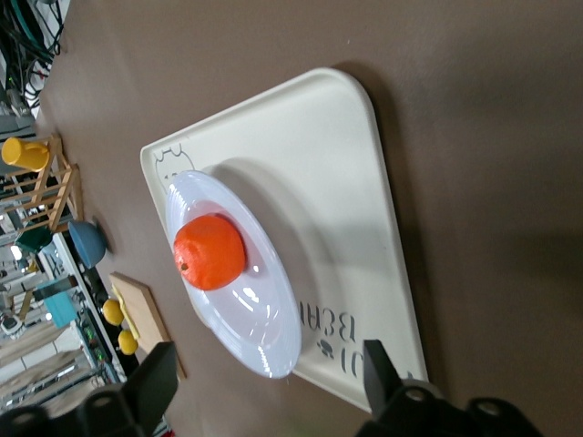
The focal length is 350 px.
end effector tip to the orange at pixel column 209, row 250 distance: 18.2 cm
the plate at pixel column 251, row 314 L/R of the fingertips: Left
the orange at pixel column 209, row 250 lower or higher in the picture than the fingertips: Higher
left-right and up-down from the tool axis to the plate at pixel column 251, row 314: Left 3.6 cm, down 7.9 cm
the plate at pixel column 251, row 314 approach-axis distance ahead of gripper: 24.0 cm
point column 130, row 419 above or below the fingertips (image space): Below
